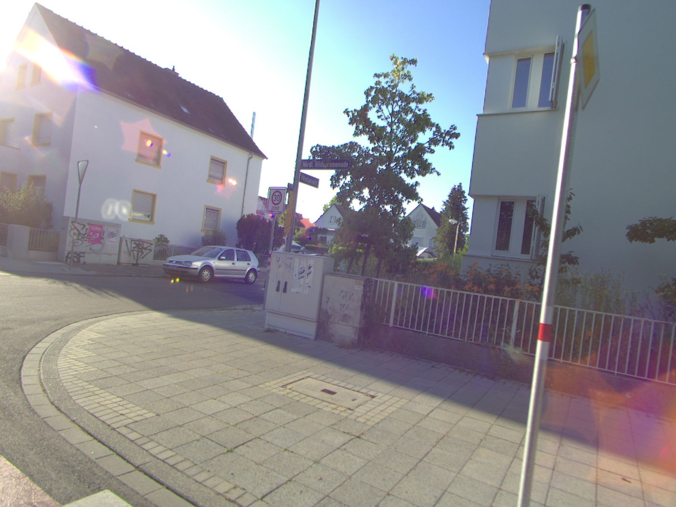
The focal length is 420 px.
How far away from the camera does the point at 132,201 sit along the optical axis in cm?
2165

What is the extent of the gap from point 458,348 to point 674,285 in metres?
3.08

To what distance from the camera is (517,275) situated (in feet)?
22.8

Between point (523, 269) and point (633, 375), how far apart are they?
328cm

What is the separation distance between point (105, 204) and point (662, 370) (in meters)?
22.0

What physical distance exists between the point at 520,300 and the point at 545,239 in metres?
2.41

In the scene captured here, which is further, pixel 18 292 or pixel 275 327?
pixel 18 292

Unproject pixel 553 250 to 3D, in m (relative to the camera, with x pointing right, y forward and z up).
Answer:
(4.20, 8.02, 0.06)

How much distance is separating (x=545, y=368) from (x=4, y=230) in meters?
18.0

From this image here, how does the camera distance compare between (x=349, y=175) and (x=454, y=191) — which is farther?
(x=454, y=191)

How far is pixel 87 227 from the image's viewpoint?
16.1 metres

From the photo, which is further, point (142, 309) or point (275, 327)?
point (142, 309)

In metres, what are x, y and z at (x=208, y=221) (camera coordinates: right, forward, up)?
(-7.93, 25.78, 1.86)

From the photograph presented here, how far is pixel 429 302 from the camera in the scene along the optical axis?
756 cm

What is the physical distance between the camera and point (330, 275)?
7.14 m

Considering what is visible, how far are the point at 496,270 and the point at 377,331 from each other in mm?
3214

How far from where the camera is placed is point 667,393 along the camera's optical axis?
15.9ft

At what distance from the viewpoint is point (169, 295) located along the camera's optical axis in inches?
459

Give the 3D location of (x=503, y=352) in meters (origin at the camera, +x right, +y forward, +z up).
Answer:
(2.37, 5.85, -1.36)

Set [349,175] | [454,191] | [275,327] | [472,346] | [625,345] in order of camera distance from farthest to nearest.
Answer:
[454,191] > [349,175] > [275,327] > [472,346] > [625,345]

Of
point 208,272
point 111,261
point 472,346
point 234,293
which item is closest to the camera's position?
point 472,346

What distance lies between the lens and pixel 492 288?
679 centimetres

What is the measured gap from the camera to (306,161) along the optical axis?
27.3ft
